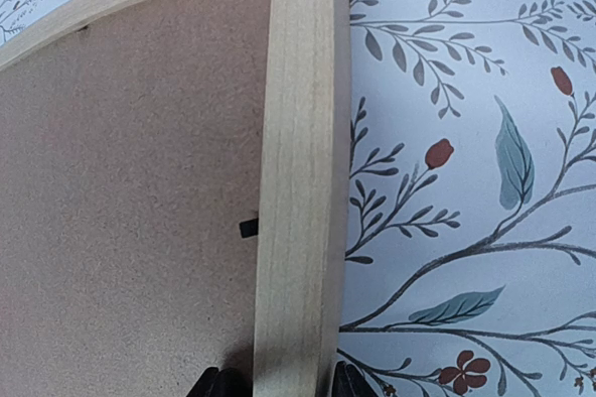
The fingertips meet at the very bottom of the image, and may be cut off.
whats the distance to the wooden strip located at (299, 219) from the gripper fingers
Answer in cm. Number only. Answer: 5.0
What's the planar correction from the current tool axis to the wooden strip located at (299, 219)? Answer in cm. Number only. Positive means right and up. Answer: [0.4, 4.9]
